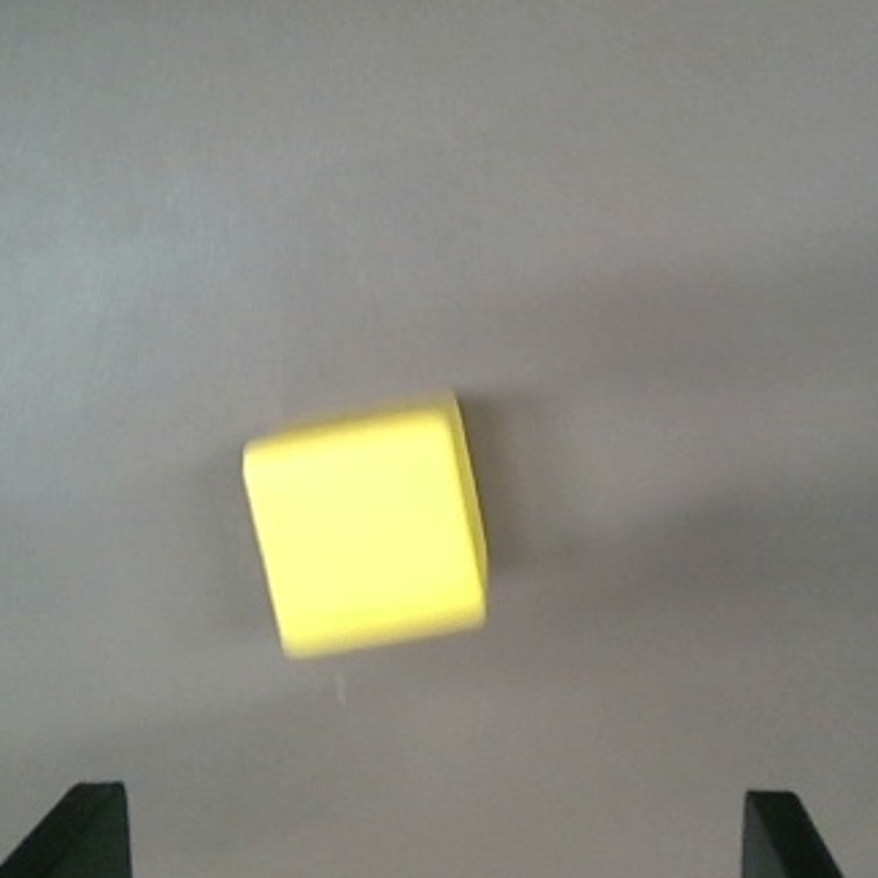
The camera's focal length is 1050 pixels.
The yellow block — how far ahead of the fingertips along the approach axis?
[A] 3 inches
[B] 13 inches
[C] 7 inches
A
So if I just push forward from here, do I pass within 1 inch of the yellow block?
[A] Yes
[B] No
B
